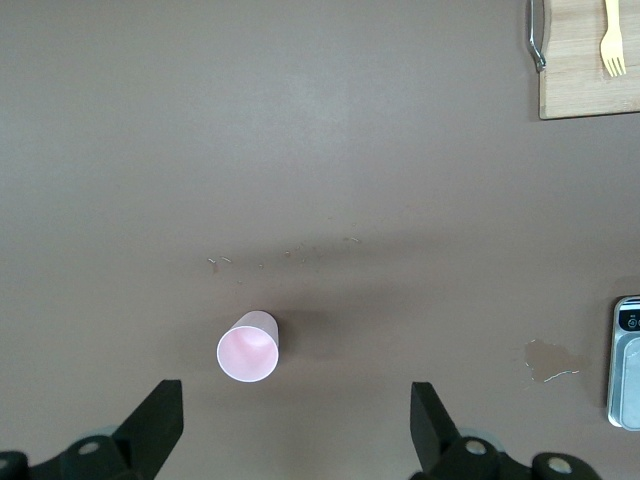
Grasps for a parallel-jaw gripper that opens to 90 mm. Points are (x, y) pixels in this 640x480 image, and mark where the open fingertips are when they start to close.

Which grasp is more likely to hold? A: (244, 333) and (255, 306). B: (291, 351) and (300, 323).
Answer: A

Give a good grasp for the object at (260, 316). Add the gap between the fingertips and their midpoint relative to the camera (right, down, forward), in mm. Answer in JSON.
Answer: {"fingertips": [[256, 335], [266, 307]], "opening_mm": 41, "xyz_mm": [-81, 101, 508]}

